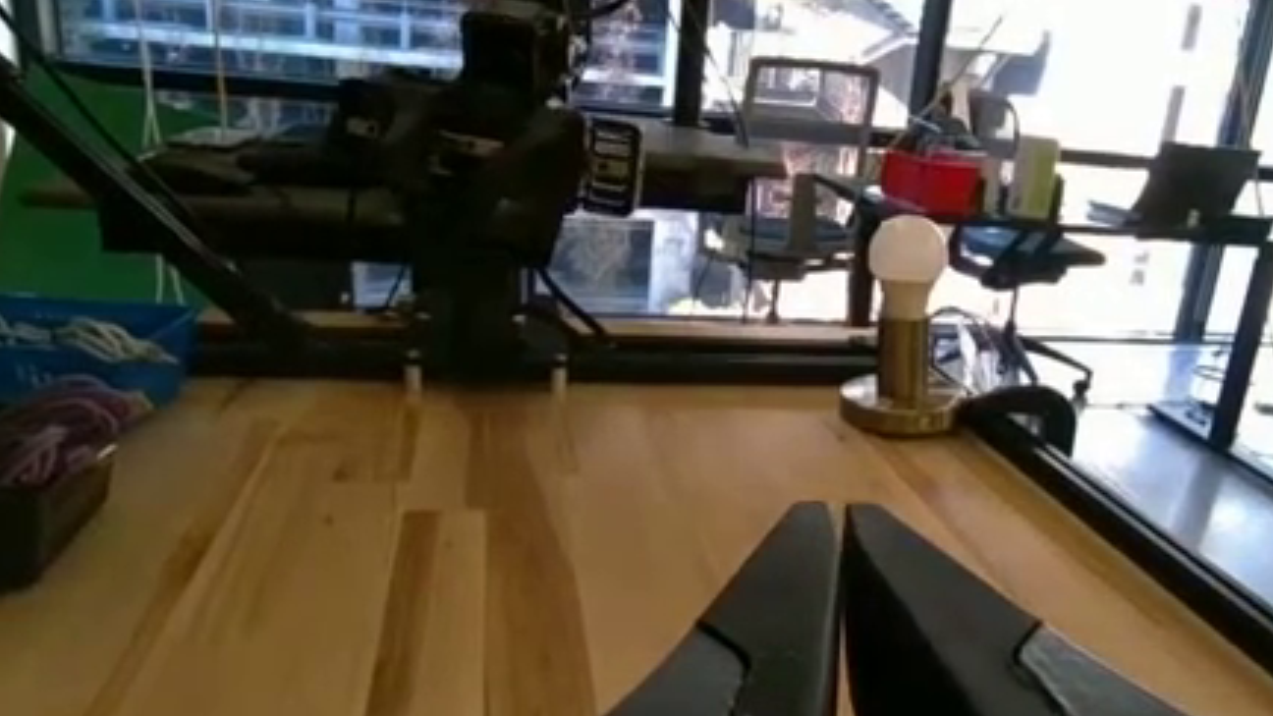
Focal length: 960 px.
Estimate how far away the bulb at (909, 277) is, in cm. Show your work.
Actual span ≈ 7.5 cm
Endpoints: (909, 216), (909, 316)
Span in the image = 316 − 216 = 100 px
Depth = focal length × actual span ÷ span in the image = 960 × 7.5 ÷ 100 = 72.0 cm
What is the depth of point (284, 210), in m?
0.977
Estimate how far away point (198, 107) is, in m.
3.161
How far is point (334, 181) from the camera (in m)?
1.087
